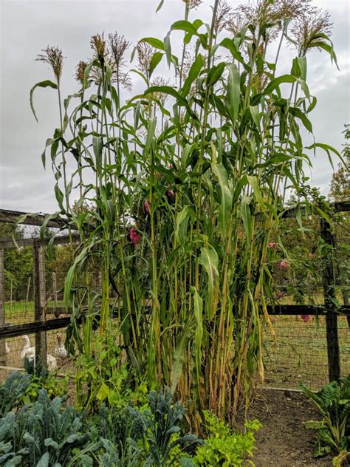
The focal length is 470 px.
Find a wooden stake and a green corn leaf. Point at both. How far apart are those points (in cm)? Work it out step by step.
Wooden stake: at (331, 304), depth ~ 384.4 cm
Green corn leaf: at (198, 347), depth ~ 266.7 cm
Difference across the image ~ 114.6 cm
Depth difference = 384.4 - 266.7 = 117.7 cm
Total distance = sqrt(difference across the image**2 + depth difference**2) = sqrt(114.6**2 + 117.7**2) = 164.3 cm
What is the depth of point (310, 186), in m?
3.974
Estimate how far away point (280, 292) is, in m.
4.144
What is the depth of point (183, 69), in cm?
347.1
